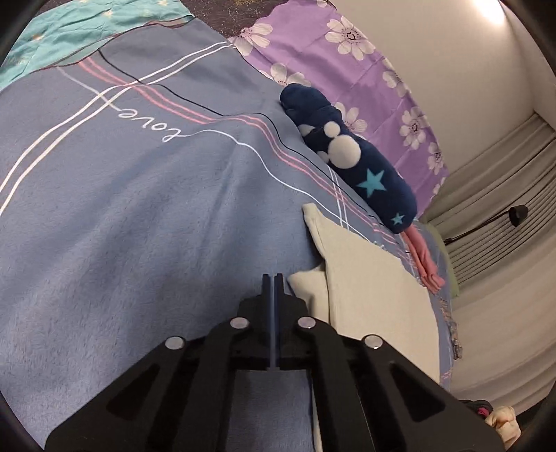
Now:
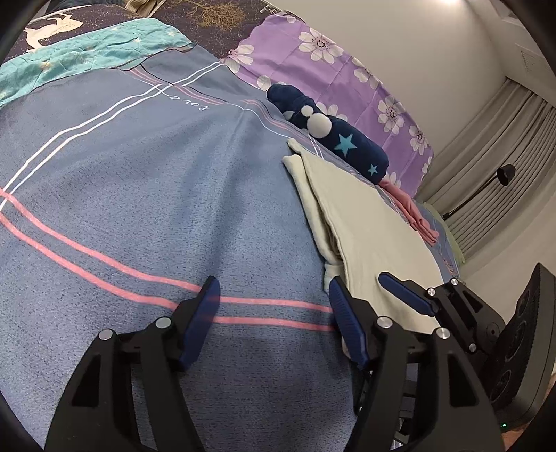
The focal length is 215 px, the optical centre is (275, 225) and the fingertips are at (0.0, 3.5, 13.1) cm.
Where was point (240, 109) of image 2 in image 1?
[232, 144]
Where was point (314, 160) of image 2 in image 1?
[337, 244]
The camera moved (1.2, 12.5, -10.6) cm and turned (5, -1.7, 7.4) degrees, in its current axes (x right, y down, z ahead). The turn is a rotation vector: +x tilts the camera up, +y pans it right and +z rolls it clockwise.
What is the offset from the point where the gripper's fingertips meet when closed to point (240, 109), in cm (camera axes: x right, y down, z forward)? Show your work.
In image 1: (232, 144)
Lens distortion: too large to triangulate
Estimated depth ≈ 28.1 cm
Right of the camera ≈ -5.1 cm
Down from the camera ≈ -17.2 cm
Offset = (right, down, depth) - fingertips = (-5.1, -17.2, 28.1) - (0.0, 3.5, 13.1) = (-5.1, -20.7, 15.0) cm
Between the fingers? no
